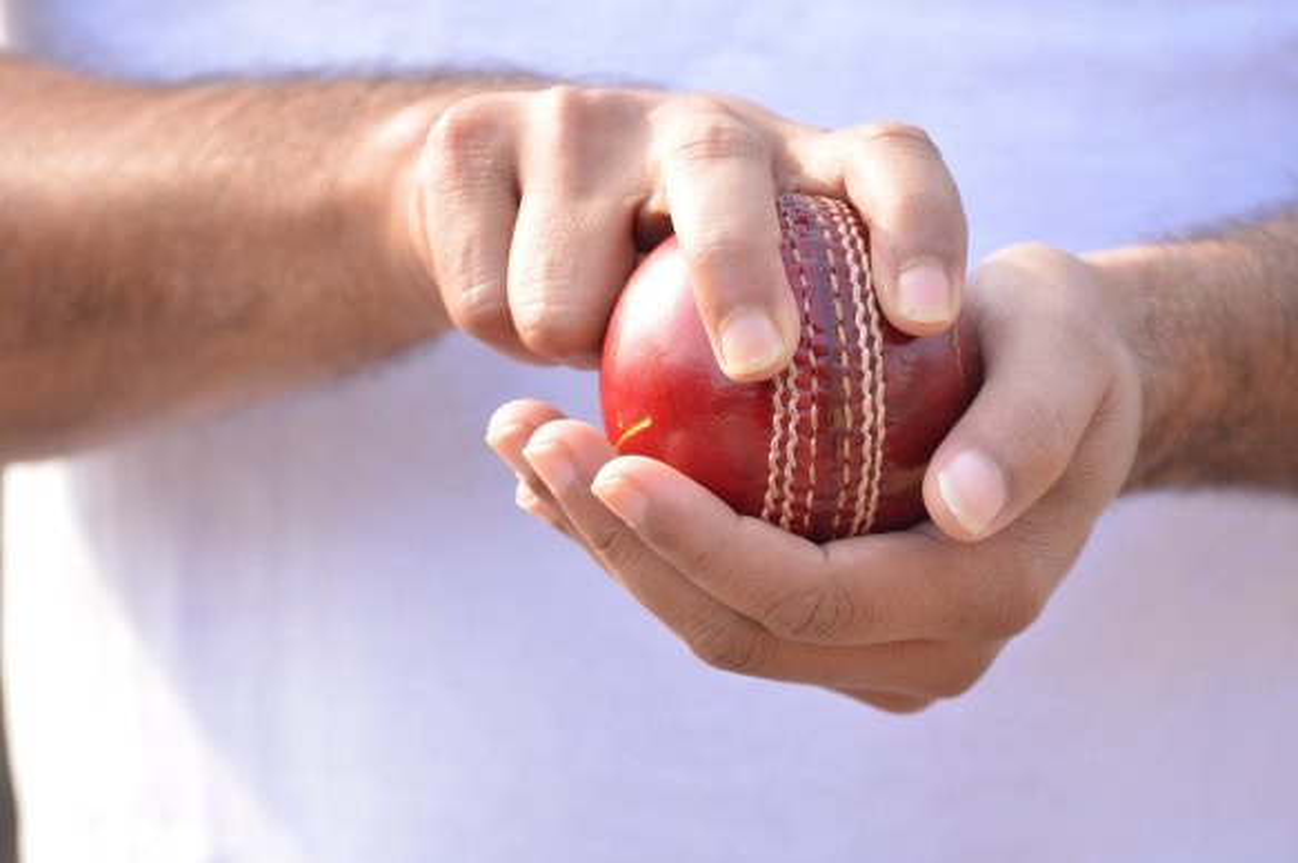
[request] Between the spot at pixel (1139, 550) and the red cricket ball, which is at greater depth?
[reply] spot at pixel (1139, 550)
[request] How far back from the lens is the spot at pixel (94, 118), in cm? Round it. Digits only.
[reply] 64
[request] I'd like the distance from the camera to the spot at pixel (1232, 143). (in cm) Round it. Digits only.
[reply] 65
